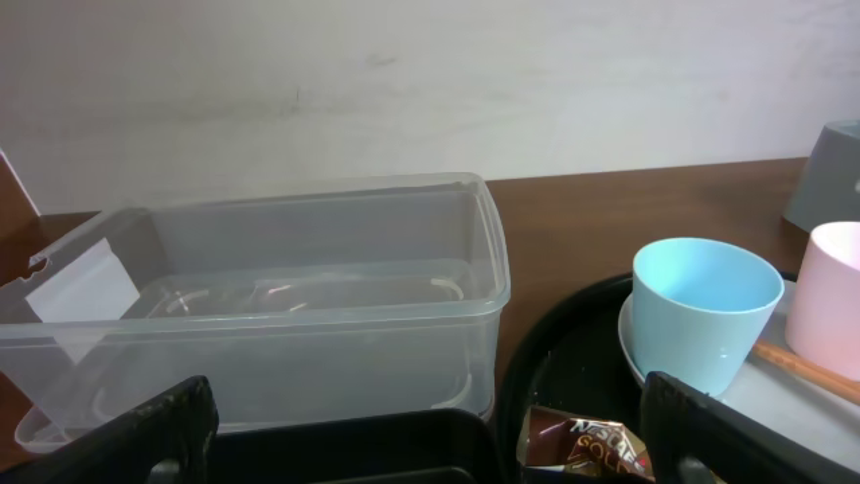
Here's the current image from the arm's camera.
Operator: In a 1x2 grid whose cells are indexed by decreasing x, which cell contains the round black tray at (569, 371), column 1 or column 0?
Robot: column 0
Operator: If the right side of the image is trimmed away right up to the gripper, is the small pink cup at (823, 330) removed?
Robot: yes
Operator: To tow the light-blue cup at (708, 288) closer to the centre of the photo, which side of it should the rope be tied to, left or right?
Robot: left
